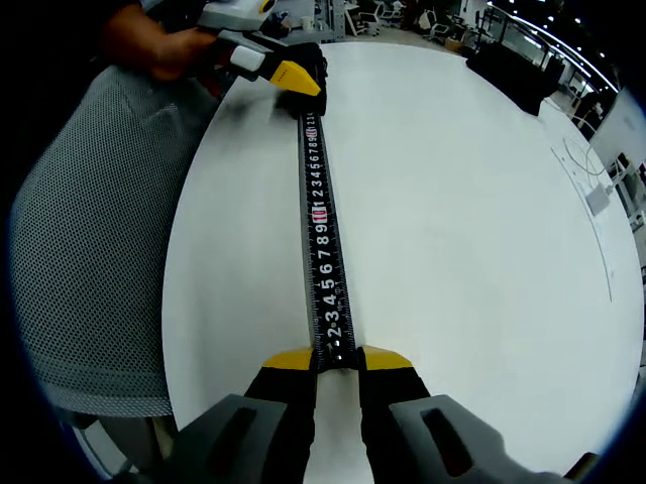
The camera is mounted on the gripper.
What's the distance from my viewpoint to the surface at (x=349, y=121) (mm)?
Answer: That's 208 millimetres.
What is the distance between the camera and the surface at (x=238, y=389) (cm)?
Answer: 11.7 centimetres or so.
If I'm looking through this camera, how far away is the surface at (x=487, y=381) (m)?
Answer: Estimated at 0.105 metres.
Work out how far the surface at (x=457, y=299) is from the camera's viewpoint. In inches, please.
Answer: Estimated at 5.2 inches.
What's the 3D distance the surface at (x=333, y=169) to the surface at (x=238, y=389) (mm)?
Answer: Around 193 millimetres, point to point.
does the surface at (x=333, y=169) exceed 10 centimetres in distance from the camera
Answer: Yes.
